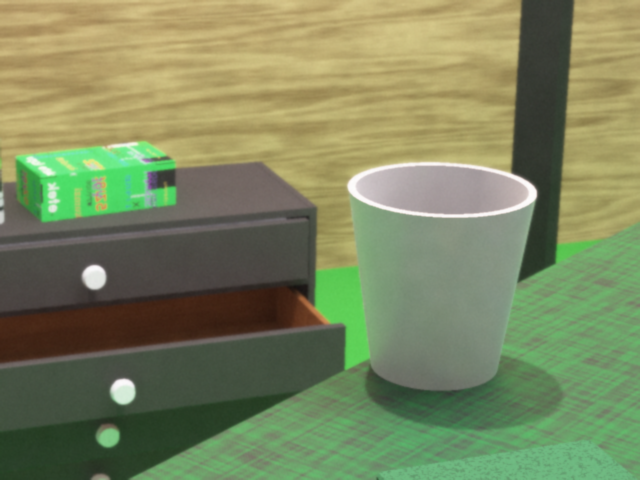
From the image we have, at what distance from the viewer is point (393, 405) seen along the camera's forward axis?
69.4 centimetres

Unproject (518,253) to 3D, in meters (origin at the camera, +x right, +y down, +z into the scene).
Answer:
(0.089, 0.006, 0.701)

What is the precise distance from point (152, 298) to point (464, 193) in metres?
1.212

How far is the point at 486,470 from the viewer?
570 millimetres

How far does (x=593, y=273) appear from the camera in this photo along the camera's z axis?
86.5 centimetres

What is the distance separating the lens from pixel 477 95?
3.138 metres

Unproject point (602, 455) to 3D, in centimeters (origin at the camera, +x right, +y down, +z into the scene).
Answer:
(10.5, 8.0, 58.4)

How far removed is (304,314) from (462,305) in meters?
1.288

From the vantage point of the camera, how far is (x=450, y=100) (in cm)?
311.9

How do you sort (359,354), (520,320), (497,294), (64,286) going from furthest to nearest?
(359,354)
(64,286)
(520,320)
(497,294)

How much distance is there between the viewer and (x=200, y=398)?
182.8cm

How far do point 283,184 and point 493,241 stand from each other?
138.2cm

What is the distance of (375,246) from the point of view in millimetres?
693

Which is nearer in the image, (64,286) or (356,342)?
(64,286)

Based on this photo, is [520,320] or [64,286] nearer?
[520,320]

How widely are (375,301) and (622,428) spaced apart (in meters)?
0.122

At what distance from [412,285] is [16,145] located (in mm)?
2232

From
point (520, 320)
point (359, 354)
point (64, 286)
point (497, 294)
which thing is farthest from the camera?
point (359, 354)

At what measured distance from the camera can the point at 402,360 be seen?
2.325ft

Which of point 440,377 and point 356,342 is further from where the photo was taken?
point 356,342

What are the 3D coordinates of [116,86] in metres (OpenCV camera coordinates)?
(-0.372, -0.280, 2.866)

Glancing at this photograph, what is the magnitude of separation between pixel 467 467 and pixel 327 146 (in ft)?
8.191

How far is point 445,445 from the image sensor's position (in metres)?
0.657
